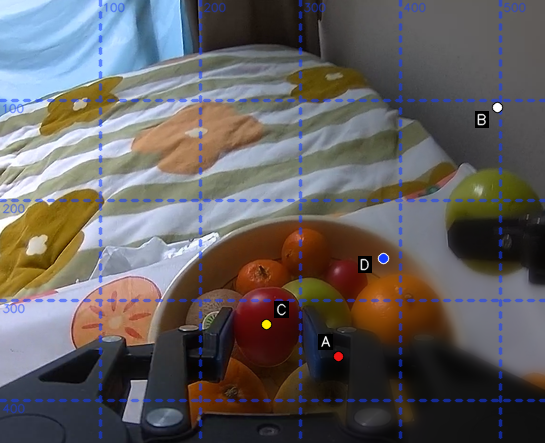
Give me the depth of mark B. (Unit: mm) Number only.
672
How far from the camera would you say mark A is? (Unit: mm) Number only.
103
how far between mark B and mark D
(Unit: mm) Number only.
677
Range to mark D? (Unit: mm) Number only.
253
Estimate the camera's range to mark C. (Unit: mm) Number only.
135
